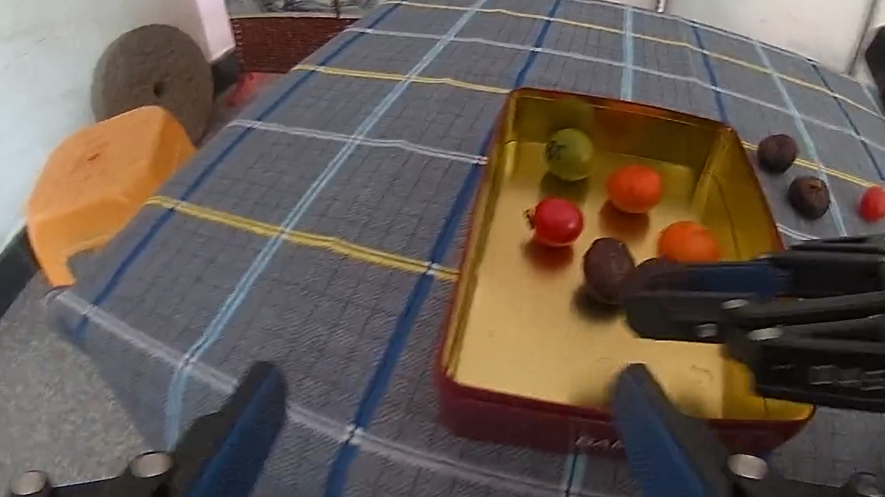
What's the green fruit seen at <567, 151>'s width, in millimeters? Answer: about 33 mm
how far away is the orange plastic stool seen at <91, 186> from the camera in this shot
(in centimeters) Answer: about 60.6 cm
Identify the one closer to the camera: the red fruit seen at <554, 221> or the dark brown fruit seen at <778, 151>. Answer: the red fruit
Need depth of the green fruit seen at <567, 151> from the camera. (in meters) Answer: about 0.308 m
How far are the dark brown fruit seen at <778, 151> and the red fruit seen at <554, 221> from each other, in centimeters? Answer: about 23.7 cm
